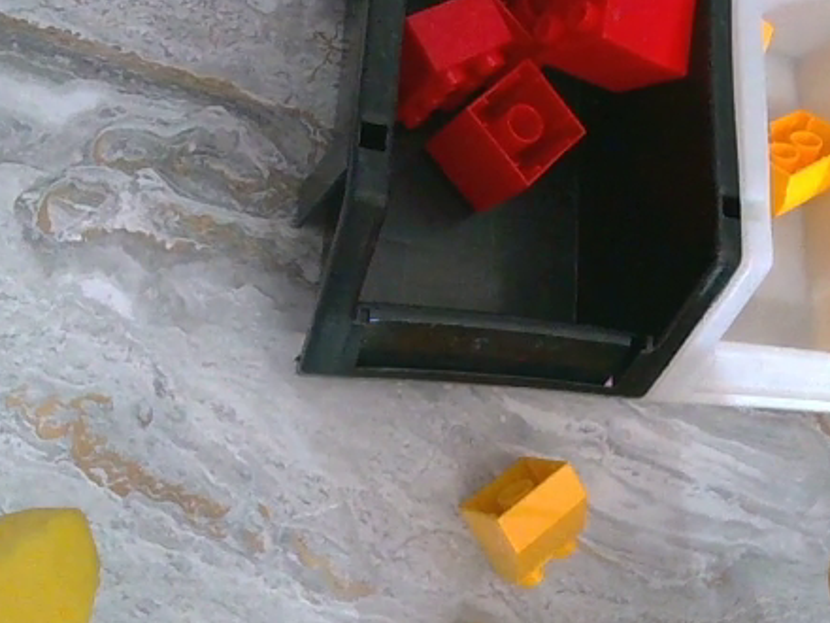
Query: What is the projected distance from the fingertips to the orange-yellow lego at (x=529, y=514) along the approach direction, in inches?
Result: Roughly 4.3 in.
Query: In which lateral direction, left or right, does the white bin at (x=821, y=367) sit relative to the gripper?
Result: Right.
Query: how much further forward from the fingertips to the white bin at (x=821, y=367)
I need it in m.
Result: Roughly 0.165 m.
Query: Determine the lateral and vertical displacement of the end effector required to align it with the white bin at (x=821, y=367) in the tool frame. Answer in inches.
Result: Right: 5.3 in; down: 3.1 in.
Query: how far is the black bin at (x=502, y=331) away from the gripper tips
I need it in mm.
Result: Roughly 133 mm.
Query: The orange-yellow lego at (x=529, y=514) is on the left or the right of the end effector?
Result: Right.
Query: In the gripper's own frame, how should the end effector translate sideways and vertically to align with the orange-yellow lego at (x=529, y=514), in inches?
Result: Right: 0.8 in; down: 3.8 in.
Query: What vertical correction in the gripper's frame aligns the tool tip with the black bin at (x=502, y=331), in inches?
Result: Down: 1.6 in.
